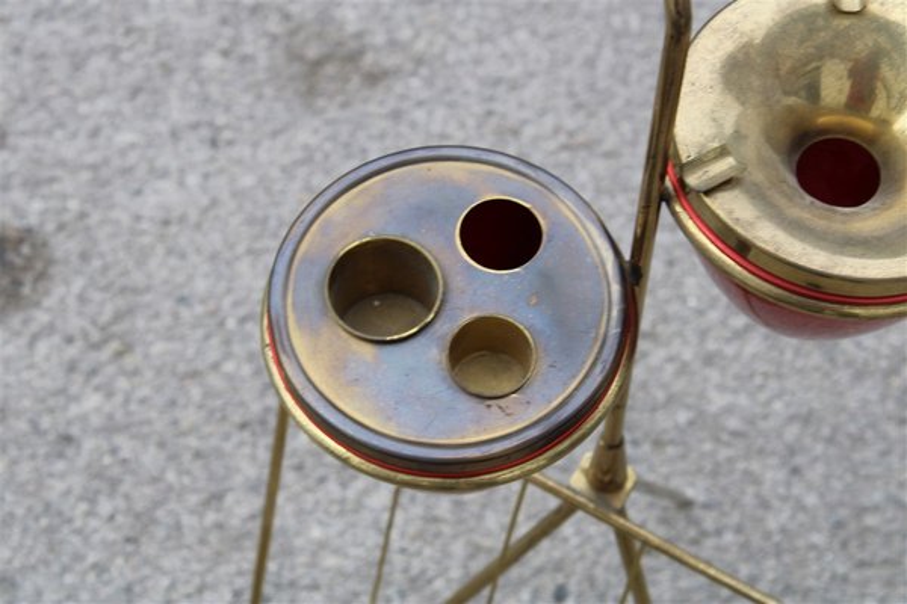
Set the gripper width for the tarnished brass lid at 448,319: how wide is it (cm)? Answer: 13.3 cm
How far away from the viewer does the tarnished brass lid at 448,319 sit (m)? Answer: 0.730 m
